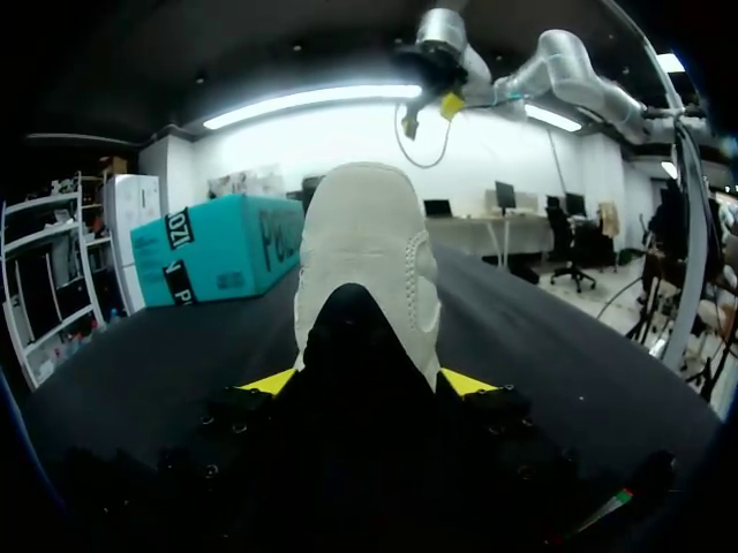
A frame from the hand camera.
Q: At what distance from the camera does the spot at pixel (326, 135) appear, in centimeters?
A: approx. 279.2 centimeters
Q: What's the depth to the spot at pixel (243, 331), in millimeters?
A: approx. 233 millimeters
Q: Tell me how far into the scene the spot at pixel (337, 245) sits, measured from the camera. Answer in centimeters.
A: approx. 10.8 centimeters
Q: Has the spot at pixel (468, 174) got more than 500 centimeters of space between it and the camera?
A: no
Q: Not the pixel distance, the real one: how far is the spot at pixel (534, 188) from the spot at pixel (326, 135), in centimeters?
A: approx. 322.5 centimeters
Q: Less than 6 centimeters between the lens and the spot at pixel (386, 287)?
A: no
